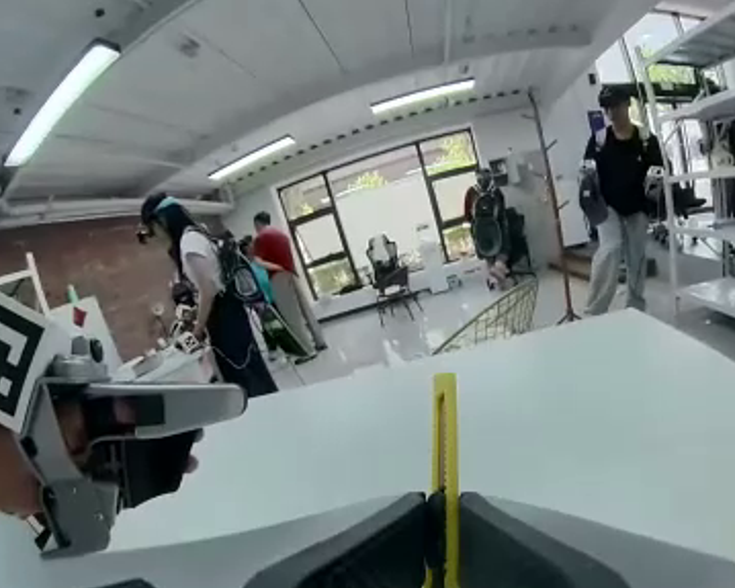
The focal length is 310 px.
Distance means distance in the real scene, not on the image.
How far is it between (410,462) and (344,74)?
377.0 cm

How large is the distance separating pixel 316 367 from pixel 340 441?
3188mm

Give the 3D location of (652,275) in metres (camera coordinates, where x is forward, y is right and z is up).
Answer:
(2.509, 3.030, 0.343)

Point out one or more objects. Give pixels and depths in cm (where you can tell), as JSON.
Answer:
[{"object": "white table", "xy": [652, 414], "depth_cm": 18.8}, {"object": "slim yellow utility knife", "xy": [441, 476]}]

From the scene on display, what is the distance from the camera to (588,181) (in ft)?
4.415

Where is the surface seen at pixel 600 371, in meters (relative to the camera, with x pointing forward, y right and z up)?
(0.286, 0.269, -0.084)

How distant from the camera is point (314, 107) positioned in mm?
3353

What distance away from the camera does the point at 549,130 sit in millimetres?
4212

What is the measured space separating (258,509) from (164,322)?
4.555 m

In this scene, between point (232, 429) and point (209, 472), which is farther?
point (232, 429)

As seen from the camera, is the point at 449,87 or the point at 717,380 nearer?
the point at 717,380

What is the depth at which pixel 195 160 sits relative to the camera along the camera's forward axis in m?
3.683

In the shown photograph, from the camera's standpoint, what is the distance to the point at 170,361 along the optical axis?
5.266 feet

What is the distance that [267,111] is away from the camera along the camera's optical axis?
3.360 meters

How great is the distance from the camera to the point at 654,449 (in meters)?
0.154

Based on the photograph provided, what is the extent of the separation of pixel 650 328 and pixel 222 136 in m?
4.278

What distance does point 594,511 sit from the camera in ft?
0.448
